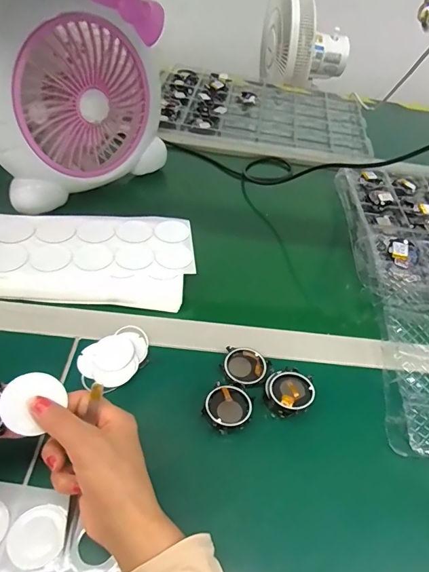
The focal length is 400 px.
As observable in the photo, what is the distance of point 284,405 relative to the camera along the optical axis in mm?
374

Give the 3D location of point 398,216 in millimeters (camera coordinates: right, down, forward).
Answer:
(292, -108, 630)

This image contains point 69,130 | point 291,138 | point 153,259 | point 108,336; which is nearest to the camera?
point 108,336

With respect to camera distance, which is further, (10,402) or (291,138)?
(291,138)

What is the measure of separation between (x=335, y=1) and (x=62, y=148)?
4.026 ft

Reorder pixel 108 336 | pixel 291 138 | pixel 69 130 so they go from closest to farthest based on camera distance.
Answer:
1. pixel 108 336
2. pixel 69 130
3. pixel 291 138

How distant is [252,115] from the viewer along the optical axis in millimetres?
846

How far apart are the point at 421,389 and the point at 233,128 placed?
1.934 feet

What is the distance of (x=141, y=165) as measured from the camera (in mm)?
644

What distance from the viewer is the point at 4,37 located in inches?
18.32

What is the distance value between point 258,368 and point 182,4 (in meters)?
1.175

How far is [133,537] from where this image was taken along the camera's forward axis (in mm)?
244

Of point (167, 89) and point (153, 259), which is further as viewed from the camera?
point (167, 89)

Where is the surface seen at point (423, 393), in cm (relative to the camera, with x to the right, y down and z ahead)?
(22.2, 11.5, 40.5)

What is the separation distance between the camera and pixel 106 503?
249 millimetres

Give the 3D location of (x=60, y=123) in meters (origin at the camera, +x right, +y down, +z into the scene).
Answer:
(-0.187, -0.197, 0.524)

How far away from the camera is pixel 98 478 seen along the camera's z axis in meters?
0.253

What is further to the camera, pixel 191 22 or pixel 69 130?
pixel 191 22

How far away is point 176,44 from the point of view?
51.63 inches

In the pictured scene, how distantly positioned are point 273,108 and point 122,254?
56.6 centimetres

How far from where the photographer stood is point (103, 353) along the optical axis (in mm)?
420

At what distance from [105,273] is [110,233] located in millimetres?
71

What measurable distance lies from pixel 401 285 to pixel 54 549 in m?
0.453
